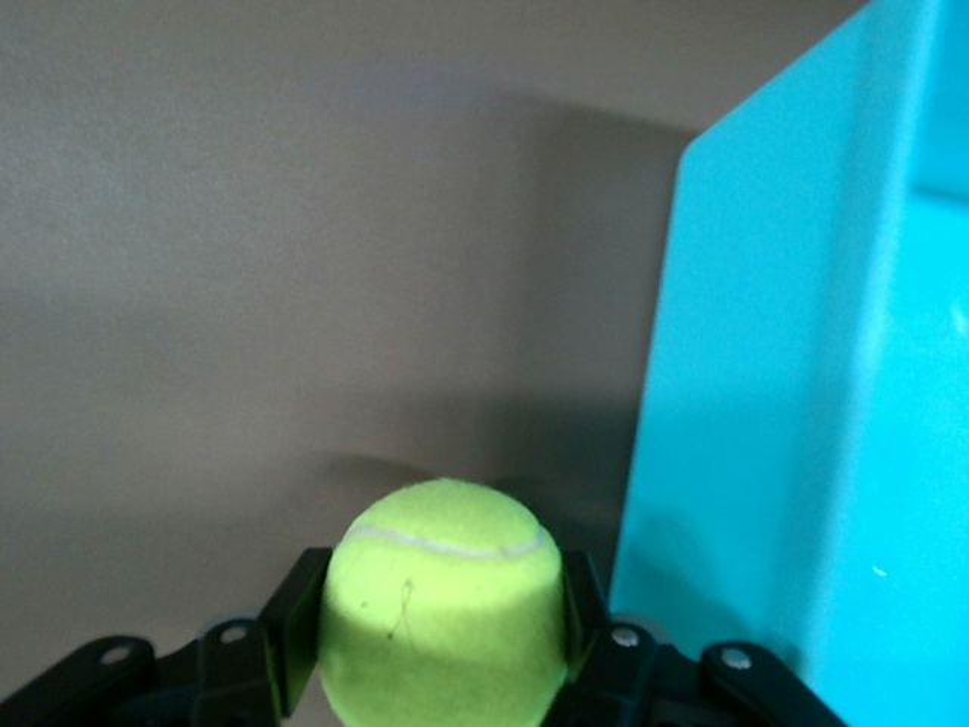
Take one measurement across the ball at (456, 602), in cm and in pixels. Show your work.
Real size ≈ 5.5 cm
Edge pixels: (321, 602), (563, 602)
Apparent size = 563 - 321 = 242 px
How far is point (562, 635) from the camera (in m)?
0.133
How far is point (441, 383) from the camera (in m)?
0.180
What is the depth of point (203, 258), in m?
0.165
